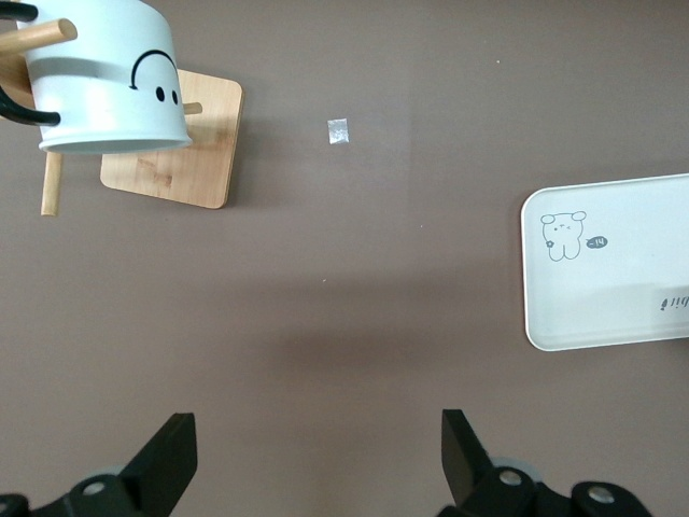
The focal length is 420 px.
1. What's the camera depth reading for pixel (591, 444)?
59 centimetres
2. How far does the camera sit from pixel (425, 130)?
53 centimetres
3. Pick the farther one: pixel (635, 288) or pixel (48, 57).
pixel (635, 288)
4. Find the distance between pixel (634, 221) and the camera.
54 centimetres
